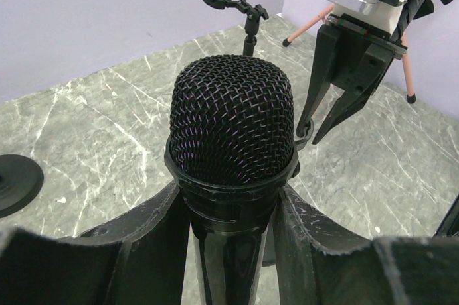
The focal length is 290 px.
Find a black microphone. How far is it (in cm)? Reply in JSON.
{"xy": [230, 152], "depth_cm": 9.2}
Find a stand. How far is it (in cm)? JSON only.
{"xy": [3, 177], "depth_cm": 42.6}
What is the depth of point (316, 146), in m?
0.580
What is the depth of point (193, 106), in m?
0.089
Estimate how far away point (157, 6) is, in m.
0.653
